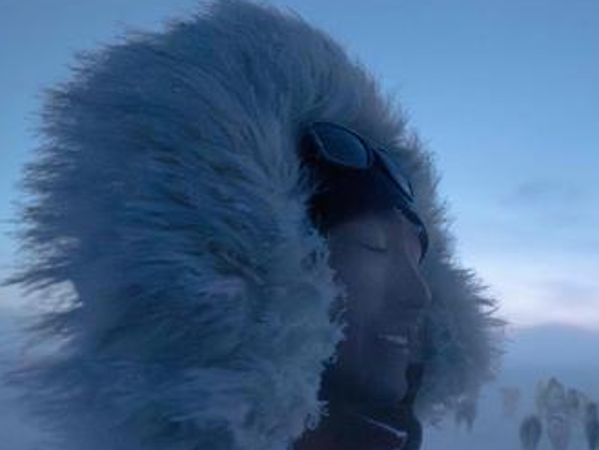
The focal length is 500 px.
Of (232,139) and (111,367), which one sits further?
(232,139)

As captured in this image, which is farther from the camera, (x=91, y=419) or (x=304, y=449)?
(x=304, y=449)

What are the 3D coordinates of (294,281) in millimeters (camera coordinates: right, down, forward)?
(-7, 128, 1137)

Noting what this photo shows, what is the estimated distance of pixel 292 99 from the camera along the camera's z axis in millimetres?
1436

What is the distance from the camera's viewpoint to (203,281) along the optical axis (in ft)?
3.38

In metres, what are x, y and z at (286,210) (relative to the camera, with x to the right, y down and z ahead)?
(-0.02, -0.03, 1.19)

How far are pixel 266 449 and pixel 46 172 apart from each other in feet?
2.57

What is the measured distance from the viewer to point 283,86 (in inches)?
55.9

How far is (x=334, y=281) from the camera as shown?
1329 millimetres

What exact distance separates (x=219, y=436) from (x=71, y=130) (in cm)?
75

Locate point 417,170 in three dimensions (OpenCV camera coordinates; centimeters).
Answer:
(45, -21, 190)

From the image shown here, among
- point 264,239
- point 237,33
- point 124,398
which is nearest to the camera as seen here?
point 124,398

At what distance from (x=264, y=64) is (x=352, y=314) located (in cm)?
69

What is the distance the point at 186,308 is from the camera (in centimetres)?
102

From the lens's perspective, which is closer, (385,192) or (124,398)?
(124,398)

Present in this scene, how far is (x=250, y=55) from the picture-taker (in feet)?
4.61

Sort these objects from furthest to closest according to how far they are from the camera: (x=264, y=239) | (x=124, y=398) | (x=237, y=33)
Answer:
1. (x=237, y=33)
2. (x=264, y=239)
3. (x=124, y=398)

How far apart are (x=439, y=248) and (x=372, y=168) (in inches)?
24.9

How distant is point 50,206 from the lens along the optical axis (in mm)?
1214

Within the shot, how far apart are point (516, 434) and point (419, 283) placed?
44.4 ft

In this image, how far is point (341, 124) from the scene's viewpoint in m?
1.56

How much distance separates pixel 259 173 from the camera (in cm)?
119

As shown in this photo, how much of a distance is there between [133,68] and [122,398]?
74 cm
